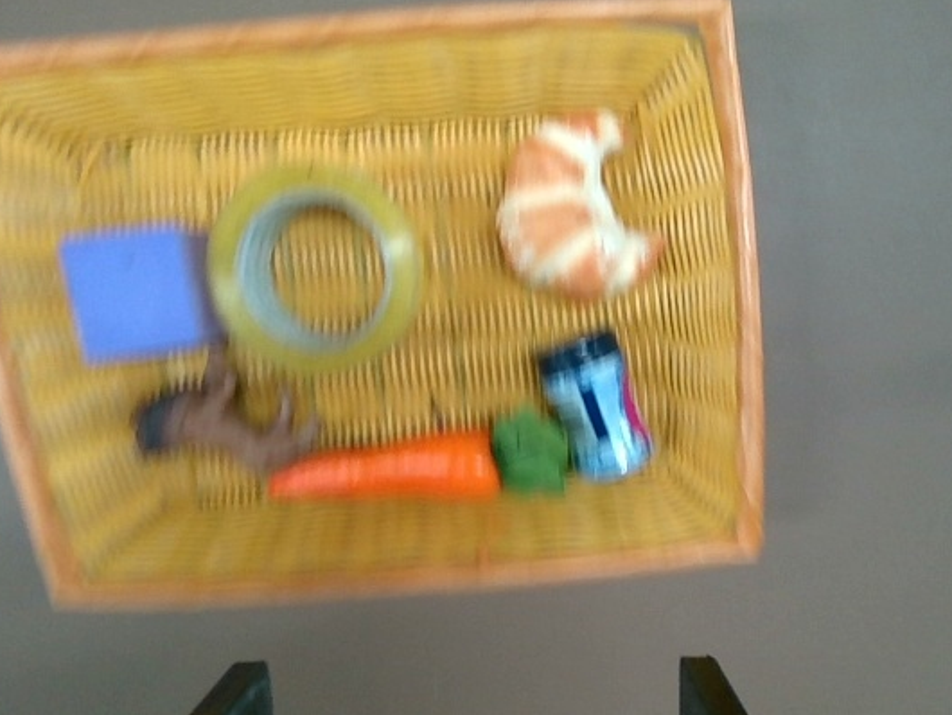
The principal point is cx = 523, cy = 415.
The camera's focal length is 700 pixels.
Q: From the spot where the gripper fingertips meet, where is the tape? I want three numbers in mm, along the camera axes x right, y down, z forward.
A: (-128, -165, 197)
